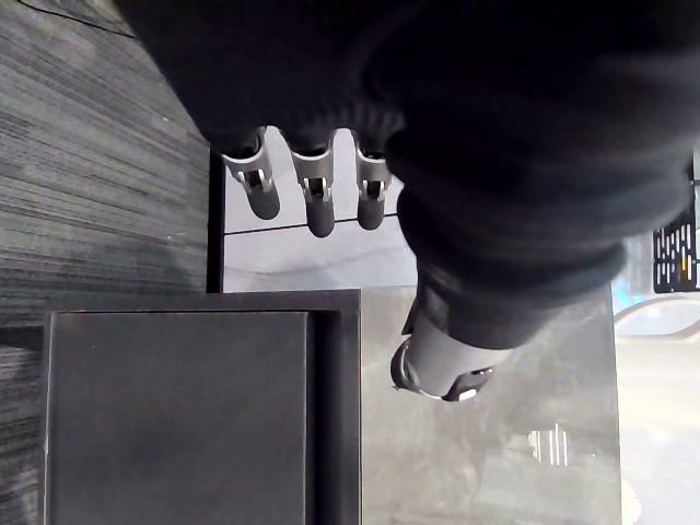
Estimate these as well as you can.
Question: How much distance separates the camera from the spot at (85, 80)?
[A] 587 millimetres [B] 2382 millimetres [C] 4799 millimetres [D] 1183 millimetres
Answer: [A] 587 millimetres

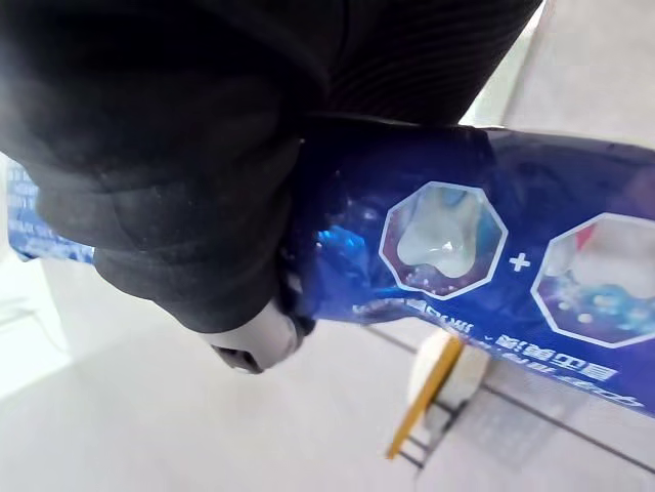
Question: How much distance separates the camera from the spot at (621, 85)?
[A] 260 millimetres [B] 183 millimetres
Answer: [A] 260 millimetres

